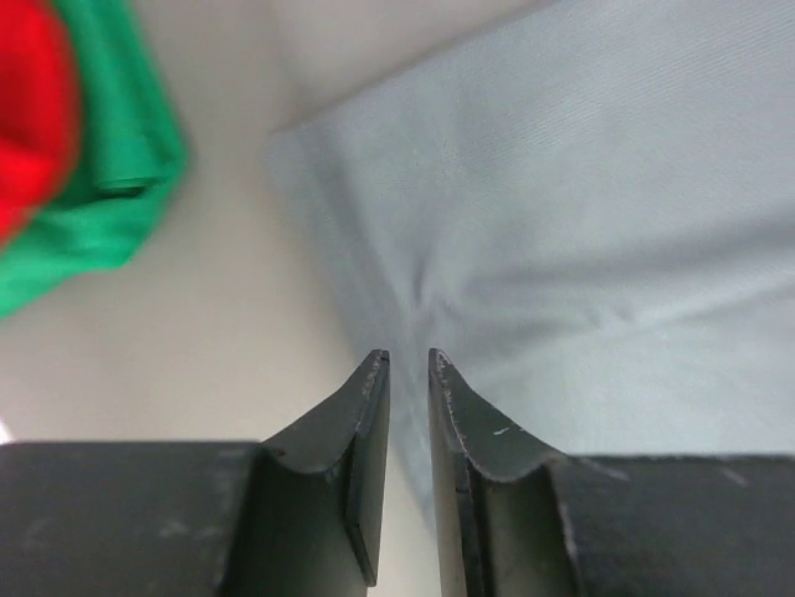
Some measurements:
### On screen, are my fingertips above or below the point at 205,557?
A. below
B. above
B

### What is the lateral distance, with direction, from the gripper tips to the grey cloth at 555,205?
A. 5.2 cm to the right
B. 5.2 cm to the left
A

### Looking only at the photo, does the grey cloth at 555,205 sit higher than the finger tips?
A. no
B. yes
B

